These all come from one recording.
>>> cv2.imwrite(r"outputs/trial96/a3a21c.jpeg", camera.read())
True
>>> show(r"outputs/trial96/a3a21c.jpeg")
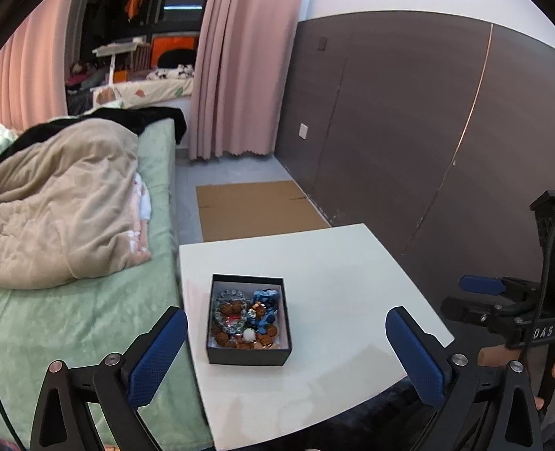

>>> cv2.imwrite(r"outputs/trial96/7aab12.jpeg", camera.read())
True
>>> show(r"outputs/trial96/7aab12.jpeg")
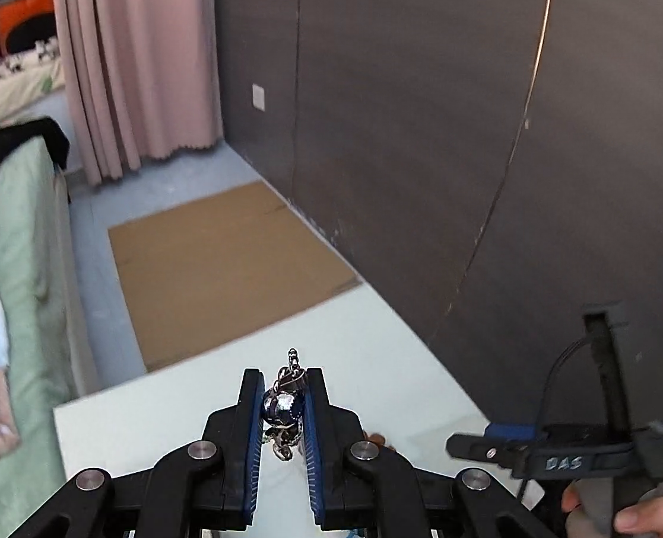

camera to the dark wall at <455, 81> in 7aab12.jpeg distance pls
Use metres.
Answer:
0.626 m.
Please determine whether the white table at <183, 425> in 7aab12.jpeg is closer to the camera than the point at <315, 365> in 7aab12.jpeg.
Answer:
Yep.
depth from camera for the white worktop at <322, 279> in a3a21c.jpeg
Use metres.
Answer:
0.432 m.
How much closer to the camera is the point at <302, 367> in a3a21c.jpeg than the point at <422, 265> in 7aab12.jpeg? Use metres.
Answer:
0.619 m.
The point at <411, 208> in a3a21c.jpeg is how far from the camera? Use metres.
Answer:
0.803 m.
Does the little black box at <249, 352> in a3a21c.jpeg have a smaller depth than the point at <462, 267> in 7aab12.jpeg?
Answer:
Yep.
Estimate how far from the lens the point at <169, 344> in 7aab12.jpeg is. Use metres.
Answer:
0.909 m.
